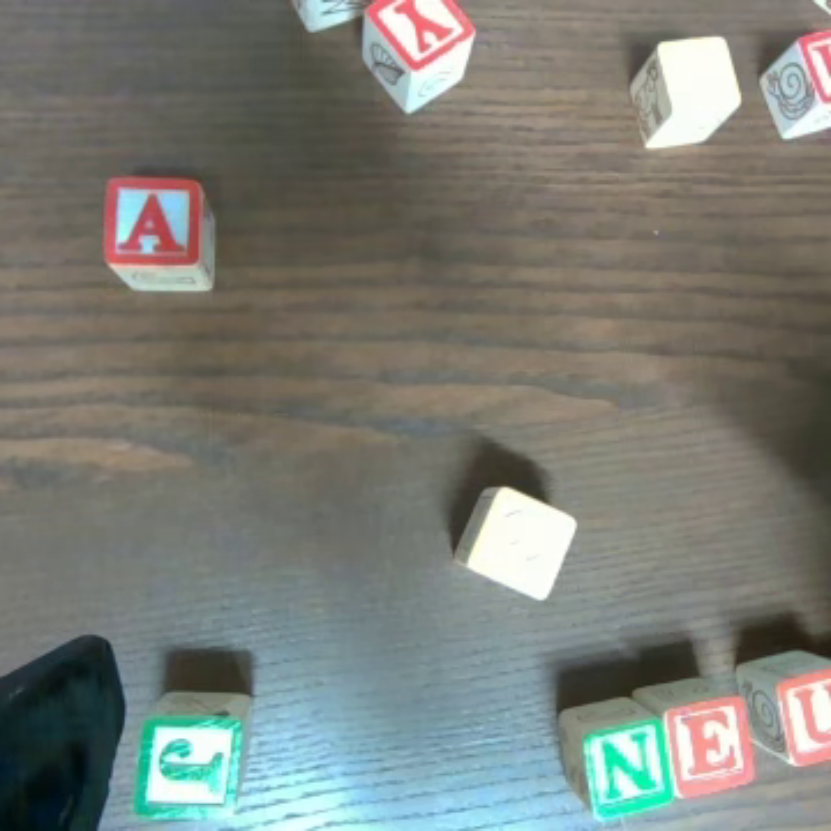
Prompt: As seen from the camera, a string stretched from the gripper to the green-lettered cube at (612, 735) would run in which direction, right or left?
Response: right

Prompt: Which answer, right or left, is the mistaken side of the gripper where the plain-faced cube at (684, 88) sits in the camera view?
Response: left

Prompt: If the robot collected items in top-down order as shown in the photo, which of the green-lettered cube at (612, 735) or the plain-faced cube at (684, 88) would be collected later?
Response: the green-lettered cube

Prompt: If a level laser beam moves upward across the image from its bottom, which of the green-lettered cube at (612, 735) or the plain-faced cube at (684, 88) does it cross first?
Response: the green-lettered cube

